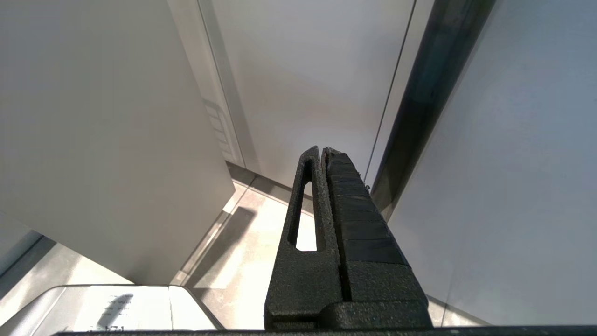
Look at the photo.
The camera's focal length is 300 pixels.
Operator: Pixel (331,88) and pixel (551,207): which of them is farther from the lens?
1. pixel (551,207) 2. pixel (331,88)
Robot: 2
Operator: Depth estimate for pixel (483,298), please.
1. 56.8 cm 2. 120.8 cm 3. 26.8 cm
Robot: 1
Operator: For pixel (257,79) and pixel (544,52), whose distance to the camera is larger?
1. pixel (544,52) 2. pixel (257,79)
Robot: 2
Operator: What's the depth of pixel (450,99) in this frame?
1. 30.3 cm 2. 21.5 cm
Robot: 1
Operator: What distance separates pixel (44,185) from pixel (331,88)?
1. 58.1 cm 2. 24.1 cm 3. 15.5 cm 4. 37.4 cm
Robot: 4
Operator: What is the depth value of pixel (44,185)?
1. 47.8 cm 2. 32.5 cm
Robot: 2
